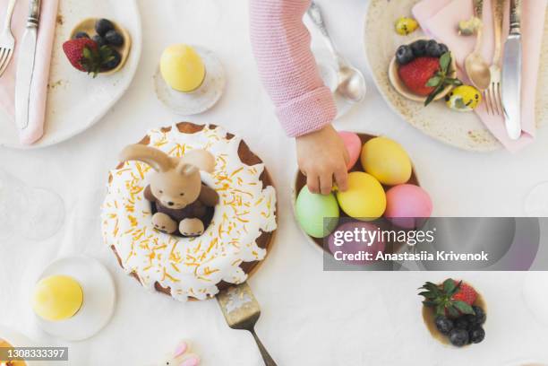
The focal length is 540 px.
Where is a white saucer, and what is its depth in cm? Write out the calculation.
Location: (91, 299)
Edge pixels: (77, 340), (89, 257)
Size in the image = √((89 - 77)² + (340 - 257)²) = 84 px
Real size ≈ 9.0 cm
Depth = focal length × real size / size in the image = 540 × 9.0 / 84 = 57.9 cm
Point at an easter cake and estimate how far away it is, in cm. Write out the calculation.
Location: (200, 233)
Edge pixels: (119, 264), (261, 161)
Size in the image = √((261 - 119)² + (264 - 161)²) = 175 px
Real size ≈ 17.2 cm
Depth = focal length × real size / size in the image = 540 × 17.2 / 175 = 53.1 cm
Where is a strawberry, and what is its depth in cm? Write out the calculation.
Location: (428, 75)
Edge pixels: (400, 78), (459, 80)
Size in the image = √((459 - 400)² + (80 - 78)²) = 59 px
Real size ≈ 6.3 cm
Depth = focal length × real size / size in the image = 540 × 6.3 / 59 = 57.7 cm
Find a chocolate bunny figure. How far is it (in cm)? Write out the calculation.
Location: (176, 188)
Edge pixels: (149, 146), (202, 232)
Size in the image = √((202 - 149)² + (232 - 146)²) = 101 px
Real size ≈ 8.7 cm
Depth = focal length × real size / size in the image = 540 × 8.7 / 101 = 46.5 cm
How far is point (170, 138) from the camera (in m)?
0.554
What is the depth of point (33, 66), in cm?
60.9
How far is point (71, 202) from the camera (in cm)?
61.3
